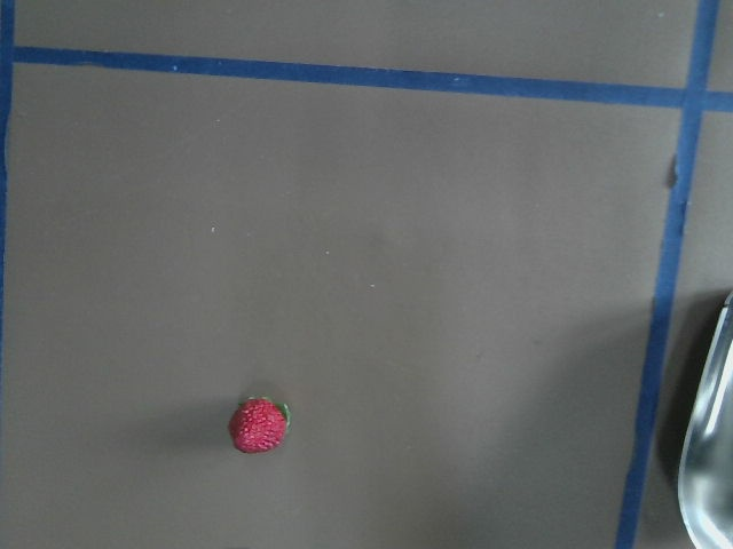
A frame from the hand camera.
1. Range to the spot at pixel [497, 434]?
Depth: 303 millimetres.
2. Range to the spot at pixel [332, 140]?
Depth: 301 millimetres.
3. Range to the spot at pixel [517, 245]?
Depth: 292 millimetres.
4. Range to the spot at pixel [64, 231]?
Depth: 331 millimetres.
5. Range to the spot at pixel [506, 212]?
Depth: 291 millimetres.
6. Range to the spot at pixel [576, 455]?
Depth: 298 millimetres.
